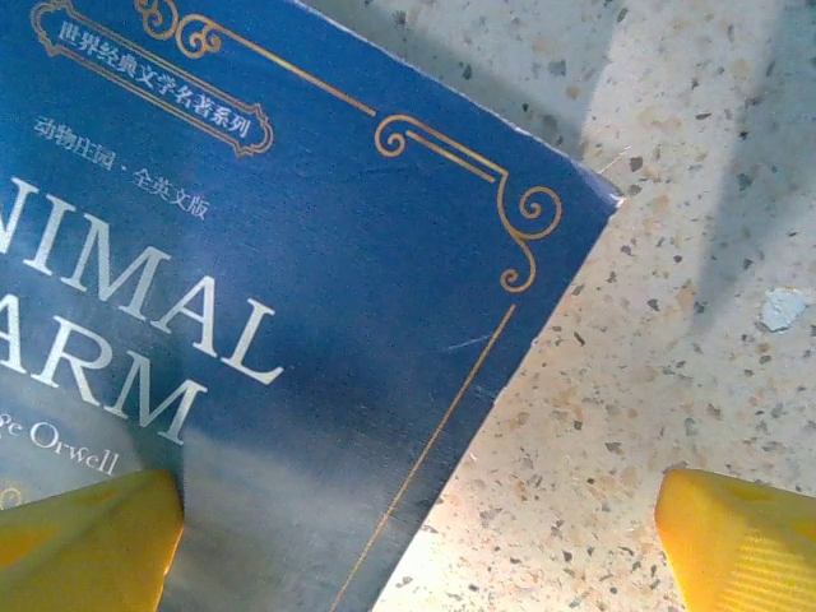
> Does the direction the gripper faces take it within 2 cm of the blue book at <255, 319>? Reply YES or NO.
NO.
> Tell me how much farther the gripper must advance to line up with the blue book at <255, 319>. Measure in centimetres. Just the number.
0.6
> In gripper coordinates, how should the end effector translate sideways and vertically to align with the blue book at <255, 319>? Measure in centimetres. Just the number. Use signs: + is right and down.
-2.7, -3.4
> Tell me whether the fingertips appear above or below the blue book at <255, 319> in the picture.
Below.
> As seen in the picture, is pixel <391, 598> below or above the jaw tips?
Below.
